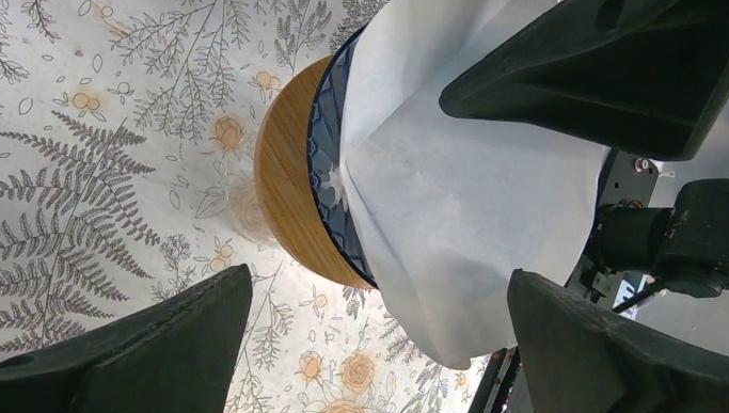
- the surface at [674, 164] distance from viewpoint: 19.8in
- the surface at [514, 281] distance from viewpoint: 5.6in
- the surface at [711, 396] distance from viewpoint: 2.2in
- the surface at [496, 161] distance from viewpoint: 6.2in
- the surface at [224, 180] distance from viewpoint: 12.2in
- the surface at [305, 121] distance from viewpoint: 7.1in
